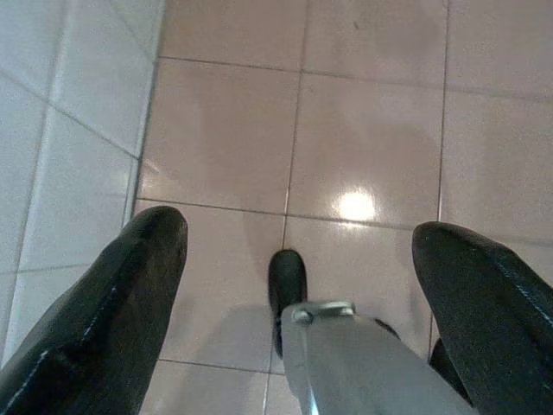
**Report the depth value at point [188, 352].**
about 62.4 cm

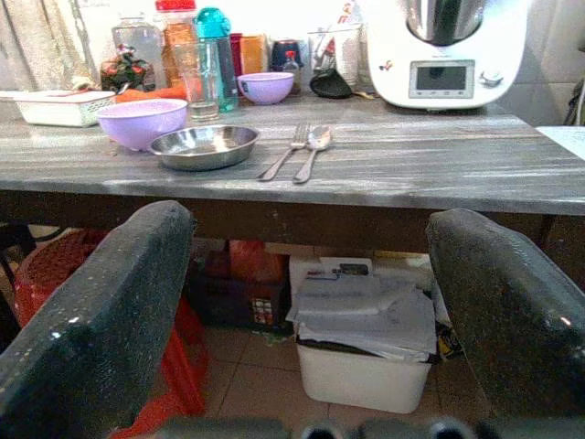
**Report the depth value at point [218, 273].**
about 116.7 cm

